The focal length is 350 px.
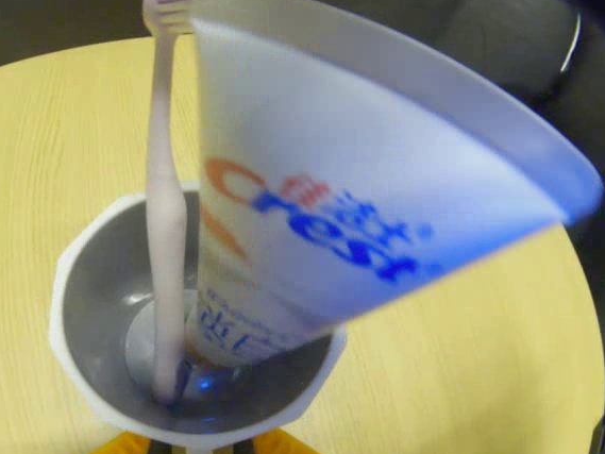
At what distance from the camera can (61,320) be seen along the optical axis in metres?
0.06

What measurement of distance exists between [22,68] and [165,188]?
0.41 m

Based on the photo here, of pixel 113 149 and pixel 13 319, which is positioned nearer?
pixel 13 319

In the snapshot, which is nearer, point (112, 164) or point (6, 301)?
point (6, 301)

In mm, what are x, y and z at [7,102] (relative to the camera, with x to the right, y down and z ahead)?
(-280, -169, 233)

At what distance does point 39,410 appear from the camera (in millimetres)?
118

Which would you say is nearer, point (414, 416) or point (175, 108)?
point (414, 416)

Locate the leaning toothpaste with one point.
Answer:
[350, 178]

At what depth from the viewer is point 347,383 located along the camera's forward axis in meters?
0.19

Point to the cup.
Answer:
(95, 316)

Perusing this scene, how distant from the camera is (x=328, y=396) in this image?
0.18 m

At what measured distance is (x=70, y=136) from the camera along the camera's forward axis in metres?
0.23

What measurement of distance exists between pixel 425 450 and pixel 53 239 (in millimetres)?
310

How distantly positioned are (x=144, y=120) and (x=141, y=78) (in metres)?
0.09

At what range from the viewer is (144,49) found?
338 mm

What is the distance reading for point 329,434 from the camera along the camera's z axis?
171 millimetres

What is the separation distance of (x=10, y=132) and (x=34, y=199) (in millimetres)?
107

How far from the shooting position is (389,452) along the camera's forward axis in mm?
176

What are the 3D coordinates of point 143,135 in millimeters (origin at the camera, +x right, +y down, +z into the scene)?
(-125, -91, 252)
